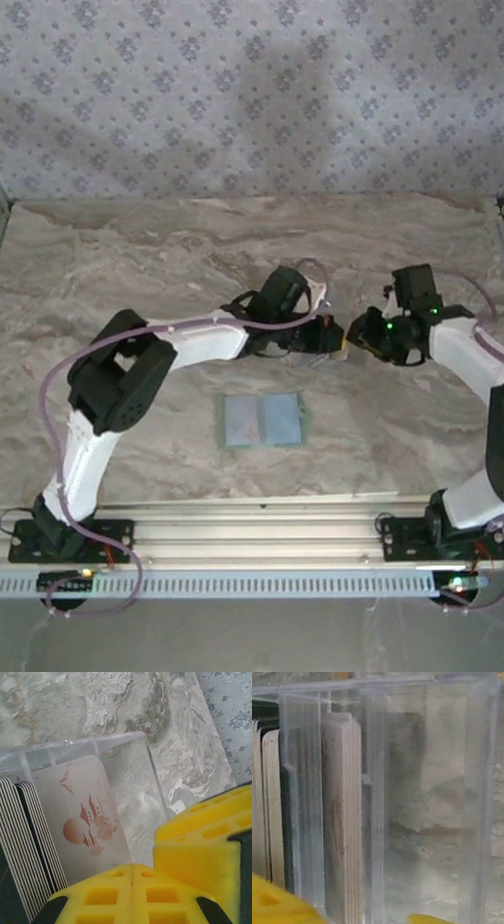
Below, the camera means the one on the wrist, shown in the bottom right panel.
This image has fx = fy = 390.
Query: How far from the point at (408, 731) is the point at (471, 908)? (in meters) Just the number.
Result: 0.074
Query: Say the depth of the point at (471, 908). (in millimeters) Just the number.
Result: 154
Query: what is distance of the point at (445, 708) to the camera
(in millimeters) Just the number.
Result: 144
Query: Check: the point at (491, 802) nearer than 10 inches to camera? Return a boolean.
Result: True
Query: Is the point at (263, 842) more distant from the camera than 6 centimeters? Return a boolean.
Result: True
